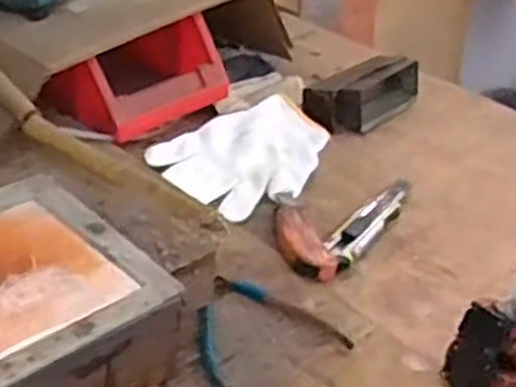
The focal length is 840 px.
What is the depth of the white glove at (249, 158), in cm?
86.0
